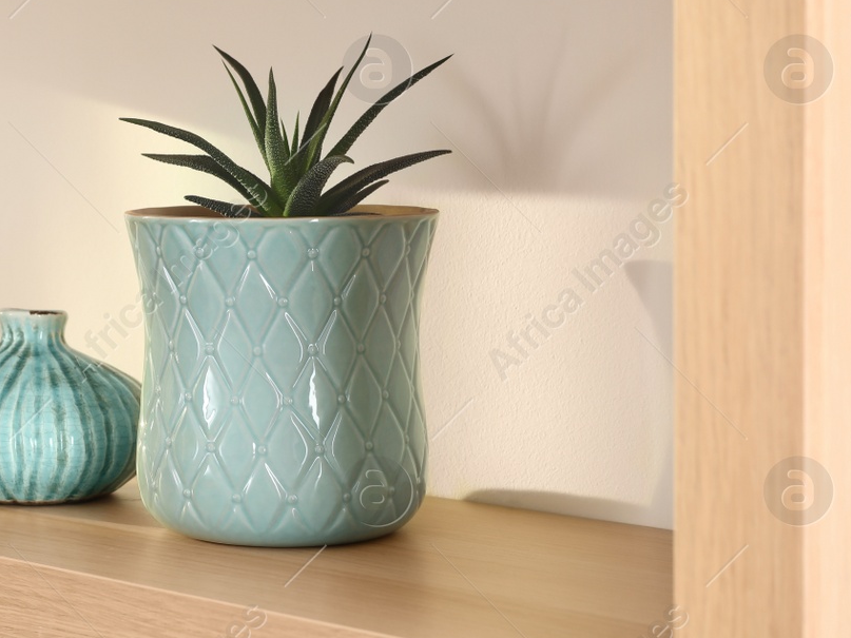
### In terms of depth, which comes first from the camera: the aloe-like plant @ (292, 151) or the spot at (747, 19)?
the spot at (747, 19)

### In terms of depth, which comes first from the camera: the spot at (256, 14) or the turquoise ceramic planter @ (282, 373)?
the turquoise ceramic planter @ (282, 373)

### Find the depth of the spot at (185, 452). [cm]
approx. 92.3 centimetres

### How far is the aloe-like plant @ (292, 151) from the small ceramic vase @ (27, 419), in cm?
approx. 16.1 centimetres

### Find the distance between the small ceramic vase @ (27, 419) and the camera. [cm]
approx. 98.9 centimetres

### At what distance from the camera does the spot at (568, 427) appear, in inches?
approx. 38.1 inches

